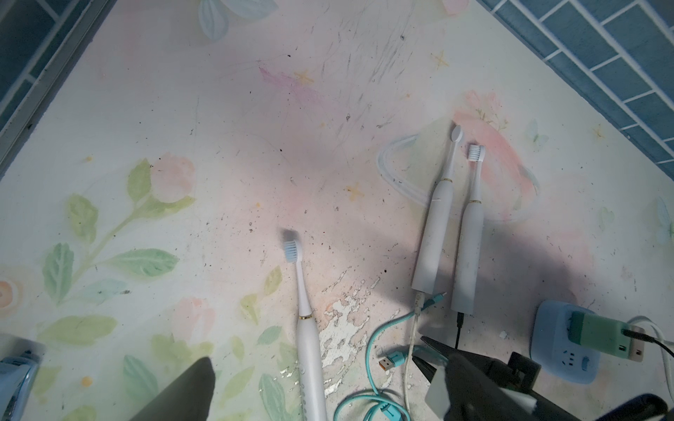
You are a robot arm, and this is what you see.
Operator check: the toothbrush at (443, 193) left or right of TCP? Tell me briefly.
Should be right.
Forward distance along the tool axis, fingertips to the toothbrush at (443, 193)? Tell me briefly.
21.8 centimeters ahead.
